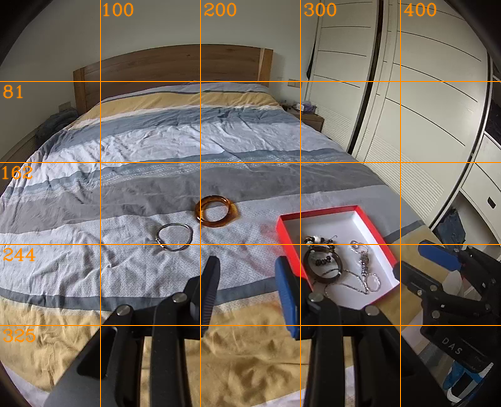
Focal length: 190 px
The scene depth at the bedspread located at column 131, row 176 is 45.5 cm.
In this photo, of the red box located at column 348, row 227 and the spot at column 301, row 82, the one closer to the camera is the red box located at column 348, row 227.
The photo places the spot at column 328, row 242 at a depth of 34.4 cm.
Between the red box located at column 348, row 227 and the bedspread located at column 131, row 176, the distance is 56.3 cm.
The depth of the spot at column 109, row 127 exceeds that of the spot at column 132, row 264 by 50.3 cm.
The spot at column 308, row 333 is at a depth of 6.1 cm.
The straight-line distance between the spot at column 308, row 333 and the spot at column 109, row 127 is 116.6 cm.
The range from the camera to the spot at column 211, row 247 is 32.3 cm.
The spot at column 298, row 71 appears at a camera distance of 156.5 cm.
